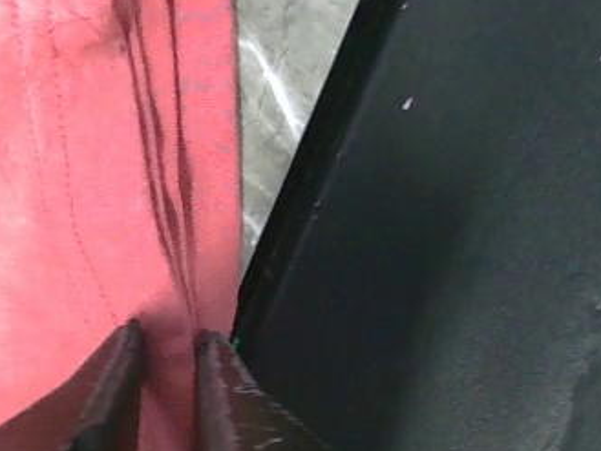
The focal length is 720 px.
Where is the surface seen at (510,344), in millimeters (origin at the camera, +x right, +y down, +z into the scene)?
(41, 24, 148)

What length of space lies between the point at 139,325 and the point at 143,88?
4.8 centimetres

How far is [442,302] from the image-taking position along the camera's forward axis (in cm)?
14.8

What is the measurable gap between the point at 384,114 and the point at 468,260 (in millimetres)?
33

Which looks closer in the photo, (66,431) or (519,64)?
(66,431)

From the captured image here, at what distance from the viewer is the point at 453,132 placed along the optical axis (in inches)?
5.72

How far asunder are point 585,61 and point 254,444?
10.0 cm

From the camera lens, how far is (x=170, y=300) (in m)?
0.146

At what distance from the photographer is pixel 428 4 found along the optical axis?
144 millimetres

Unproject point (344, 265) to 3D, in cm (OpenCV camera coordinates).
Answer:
(0.9, 0.8, 14.8)

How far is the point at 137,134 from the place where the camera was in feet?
0.471

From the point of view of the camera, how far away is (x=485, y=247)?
14.7 cm

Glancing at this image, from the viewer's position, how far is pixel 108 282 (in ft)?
0.483

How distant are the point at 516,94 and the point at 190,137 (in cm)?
6.3

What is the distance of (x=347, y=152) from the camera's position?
0.481ft

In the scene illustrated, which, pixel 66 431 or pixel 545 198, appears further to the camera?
pixel 545 198

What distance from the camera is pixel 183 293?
14.7cm

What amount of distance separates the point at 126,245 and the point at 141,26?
0.045 meters

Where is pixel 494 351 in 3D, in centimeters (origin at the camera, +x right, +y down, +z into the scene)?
(3.8, 2.5, 14.8)

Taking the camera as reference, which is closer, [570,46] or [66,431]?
[66,431]
